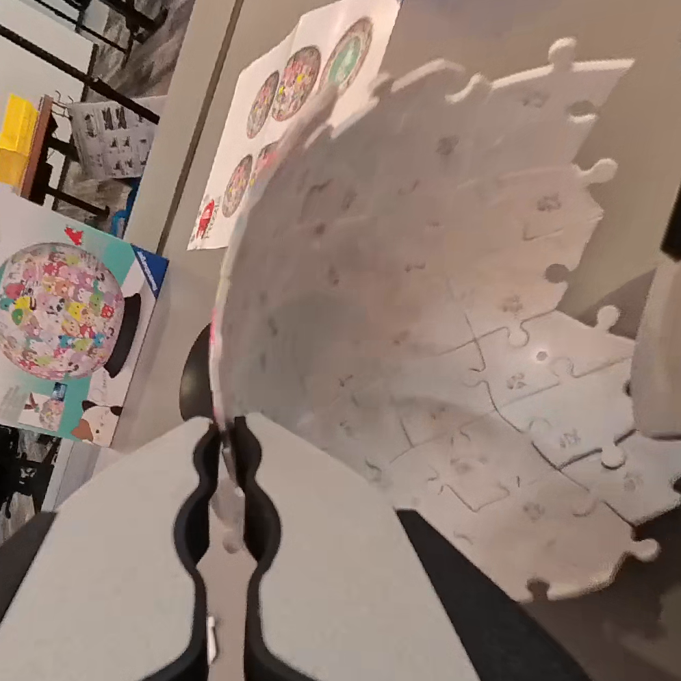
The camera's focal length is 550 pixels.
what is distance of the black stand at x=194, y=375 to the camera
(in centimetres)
36.8 cm
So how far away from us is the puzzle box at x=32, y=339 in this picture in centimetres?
45.9 cm
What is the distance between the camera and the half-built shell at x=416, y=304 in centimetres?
18.2 cm
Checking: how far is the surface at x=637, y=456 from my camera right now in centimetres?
15.8 cm
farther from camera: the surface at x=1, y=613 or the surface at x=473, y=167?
the surface at x=473, y=167
